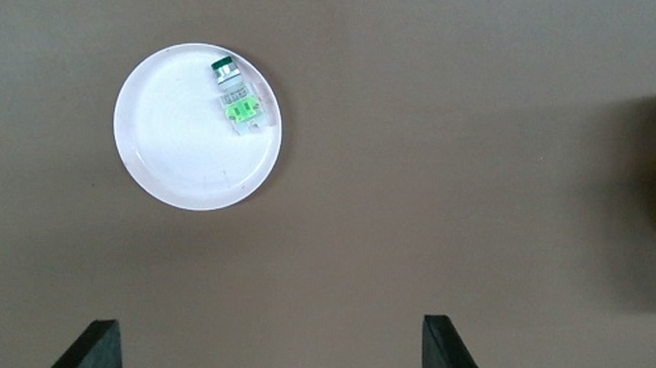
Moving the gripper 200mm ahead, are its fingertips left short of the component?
Yep.

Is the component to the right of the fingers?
Nope.

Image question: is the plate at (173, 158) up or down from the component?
Down.

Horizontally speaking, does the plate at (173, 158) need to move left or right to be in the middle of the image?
Right.

